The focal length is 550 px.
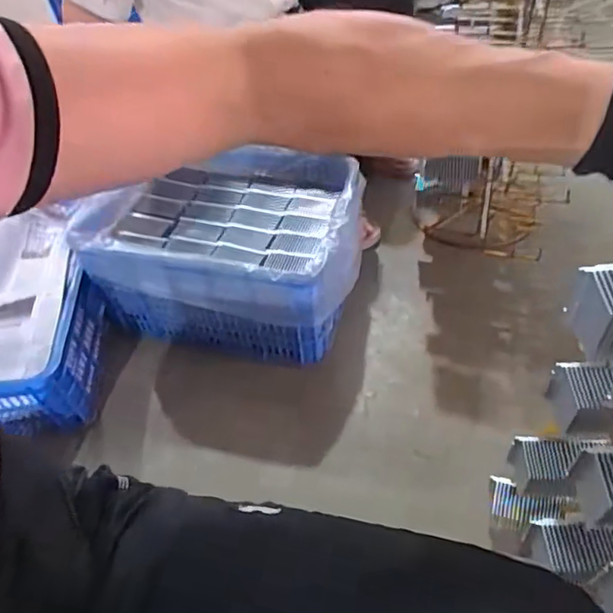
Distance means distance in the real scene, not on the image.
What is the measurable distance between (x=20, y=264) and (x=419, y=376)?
90.7 centimetres

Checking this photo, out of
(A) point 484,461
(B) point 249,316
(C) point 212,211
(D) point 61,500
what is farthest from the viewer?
(C) point 212,211

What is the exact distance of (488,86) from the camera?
0.299m

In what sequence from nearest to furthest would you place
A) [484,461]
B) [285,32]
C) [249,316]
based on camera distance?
[285,32] → [484,461] → [249,316]

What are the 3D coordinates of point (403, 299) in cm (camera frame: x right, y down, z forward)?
(21.1, -1.6, 118.4)

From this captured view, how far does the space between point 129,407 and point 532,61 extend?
0.912 metres

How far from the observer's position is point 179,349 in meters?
1.098

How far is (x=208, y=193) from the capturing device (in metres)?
1.116

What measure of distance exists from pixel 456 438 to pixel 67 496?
0.664 metres

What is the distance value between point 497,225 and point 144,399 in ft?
2.818

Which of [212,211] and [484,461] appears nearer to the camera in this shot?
[484,461]

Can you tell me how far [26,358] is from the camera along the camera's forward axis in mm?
1067

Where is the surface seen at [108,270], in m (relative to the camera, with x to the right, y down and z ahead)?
(-0.364, -0.066, 1.005)

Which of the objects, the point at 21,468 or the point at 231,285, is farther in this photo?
the point at 231,285

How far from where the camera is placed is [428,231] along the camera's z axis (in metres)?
1.297

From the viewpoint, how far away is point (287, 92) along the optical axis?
32.0 centimetres

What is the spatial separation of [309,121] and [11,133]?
16.0cm

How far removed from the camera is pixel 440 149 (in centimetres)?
33.6

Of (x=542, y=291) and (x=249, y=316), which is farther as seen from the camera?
(x=542, y=291)

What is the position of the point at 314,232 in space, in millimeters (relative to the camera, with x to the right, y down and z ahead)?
(15, -137, 1013)

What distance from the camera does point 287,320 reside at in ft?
3.193

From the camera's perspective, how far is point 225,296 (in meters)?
0.969

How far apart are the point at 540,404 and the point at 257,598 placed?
67.1cm
